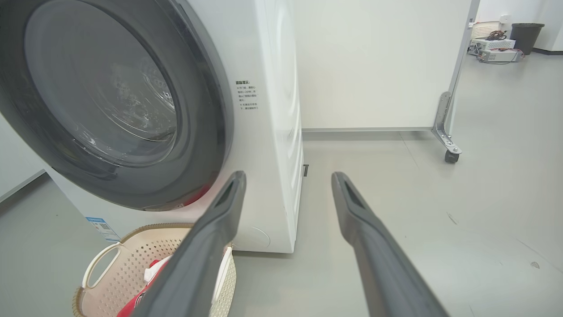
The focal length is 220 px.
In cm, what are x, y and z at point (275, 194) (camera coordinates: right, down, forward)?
(-1.2, 7.0, 42.4)

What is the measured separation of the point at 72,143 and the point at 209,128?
1.097 ft

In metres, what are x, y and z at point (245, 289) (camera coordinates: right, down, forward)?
(-0.084, 0.300, 0.500)

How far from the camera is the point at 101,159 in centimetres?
43.2

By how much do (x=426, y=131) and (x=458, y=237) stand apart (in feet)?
2.005

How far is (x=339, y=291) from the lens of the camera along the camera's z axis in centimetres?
47.7

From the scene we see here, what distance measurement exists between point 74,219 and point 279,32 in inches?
37.51

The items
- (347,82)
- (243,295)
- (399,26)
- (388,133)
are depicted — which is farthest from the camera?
(388,133)

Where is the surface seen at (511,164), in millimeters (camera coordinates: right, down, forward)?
(831, 20, 771)

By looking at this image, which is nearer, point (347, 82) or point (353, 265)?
point (353, 265)

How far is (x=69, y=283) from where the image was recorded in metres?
0.550

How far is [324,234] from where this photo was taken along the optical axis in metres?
0.608

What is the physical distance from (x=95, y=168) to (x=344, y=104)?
82.5 centimetres

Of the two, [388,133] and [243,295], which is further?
[388,133]

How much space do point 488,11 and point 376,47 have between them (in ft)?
8.192

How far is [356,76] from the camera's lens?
83.0 centimetres

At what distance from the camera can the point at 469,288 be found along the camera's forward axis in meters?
0.453

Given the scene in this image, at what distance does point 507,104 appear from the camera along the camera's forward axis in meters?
1.187

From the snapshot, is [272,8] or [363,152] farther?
[363,152]

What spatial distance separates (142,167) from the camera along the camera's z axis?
41.7 centimetres

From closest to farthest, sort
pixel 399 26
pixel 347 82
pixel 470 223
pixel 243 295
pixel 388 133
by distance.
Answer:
pixel 243 295 → pixel 470 223 → pixel 399 26 → pixel 347 82 → pixel 388 133

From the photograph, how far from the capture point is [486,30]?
2.156 meters

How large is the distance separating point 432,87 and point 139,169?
96.3 cm
